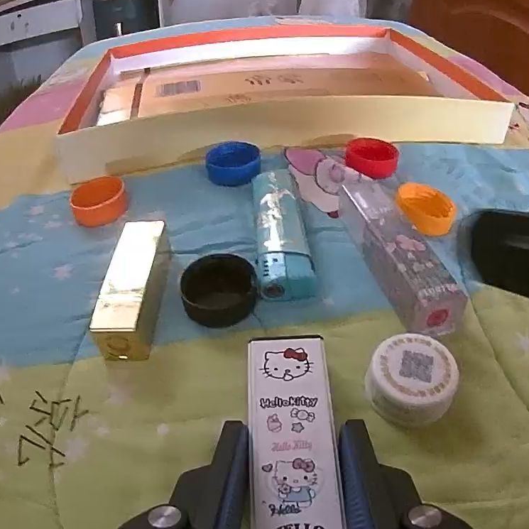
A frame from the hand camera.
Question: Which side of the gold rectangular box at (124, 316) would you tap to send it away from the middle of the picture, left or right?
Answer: Right

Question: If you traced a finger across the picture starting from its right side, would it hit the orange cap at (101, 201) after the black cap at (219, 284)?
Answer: Yes

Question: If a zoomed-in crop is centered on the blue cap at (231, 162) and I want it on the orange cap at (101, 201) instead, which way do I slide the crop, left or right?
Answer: Left

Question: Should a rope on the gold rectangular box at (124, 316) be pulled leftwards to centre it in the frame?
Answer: No

